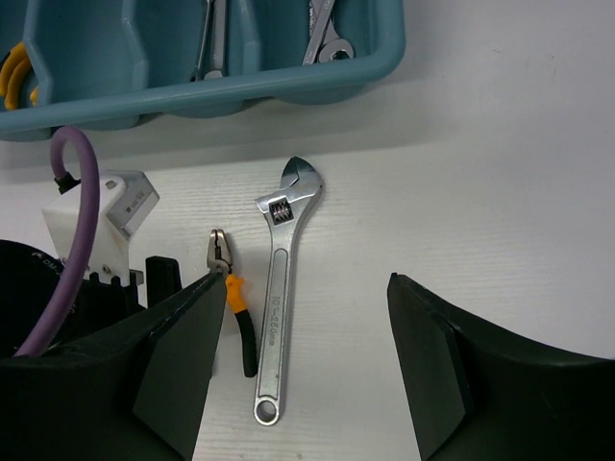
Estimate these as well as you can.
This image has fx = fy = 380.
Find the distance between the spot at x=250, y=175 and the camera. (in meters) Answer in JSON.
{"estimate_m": 0.385}
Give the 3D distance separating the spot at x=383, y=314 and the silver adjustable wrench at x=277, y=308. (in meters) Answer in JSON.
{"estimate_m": 0.095}
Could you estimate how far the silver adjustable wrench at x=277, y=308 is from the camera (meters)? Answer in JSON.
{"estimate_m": 0.346}
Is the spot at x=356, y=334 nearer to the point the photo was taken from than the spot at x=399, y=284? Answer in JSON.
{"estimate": false}
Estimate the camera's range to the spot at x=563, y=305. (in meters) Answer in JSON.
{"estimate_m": 0.299}
